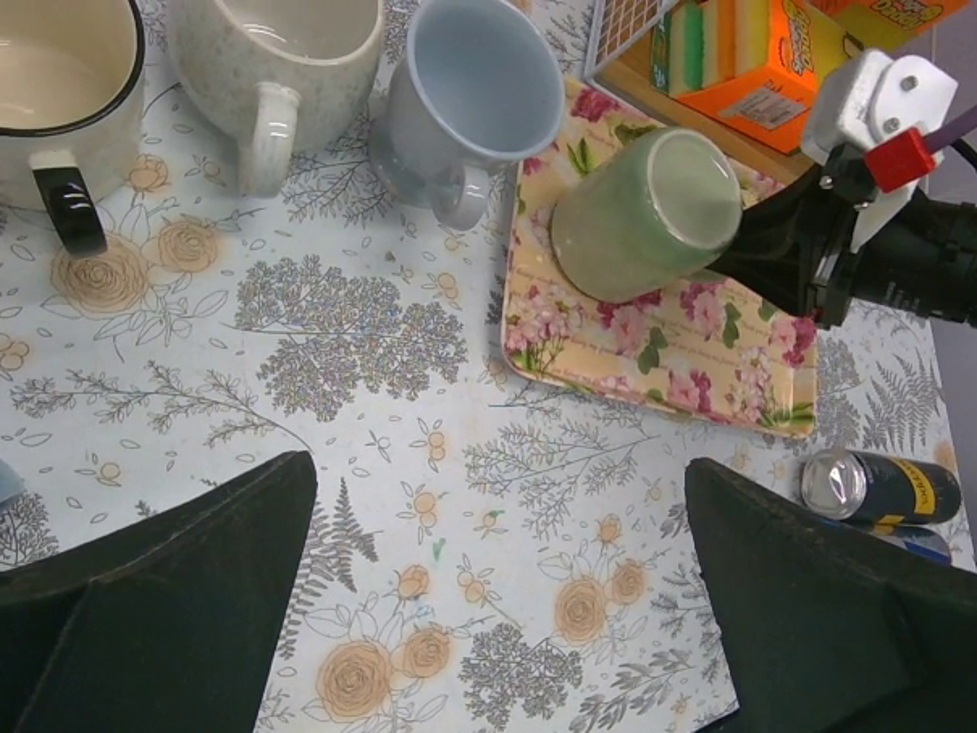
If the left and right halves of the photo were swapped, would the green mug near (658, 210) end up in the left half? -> Yes
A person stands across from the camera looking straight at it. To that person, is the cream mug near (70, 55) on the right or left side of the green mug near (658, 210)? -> Right
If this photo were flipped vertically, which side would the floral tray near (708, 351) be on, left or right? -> Right
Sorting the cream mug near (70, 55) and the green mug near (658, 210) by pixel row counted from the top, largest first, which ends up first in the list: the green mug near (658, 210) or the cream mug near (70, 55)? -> The green mug
